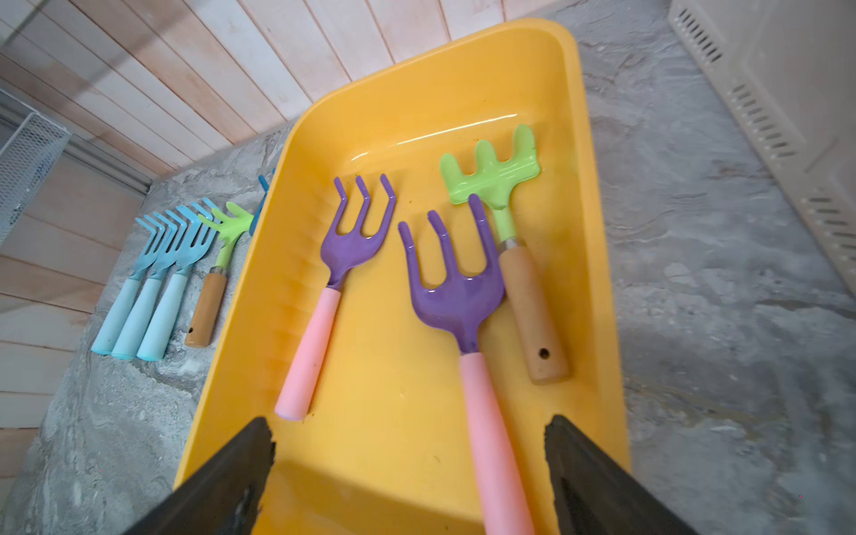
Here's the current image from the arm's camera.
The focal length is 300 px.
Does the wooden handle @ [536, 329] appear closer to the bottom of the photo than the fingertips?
no

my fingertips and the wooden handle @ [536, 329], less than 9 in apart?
yes

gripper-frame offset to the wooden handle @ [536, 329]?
2.9 in to the right / 1.0 in down / 3.2 in forward

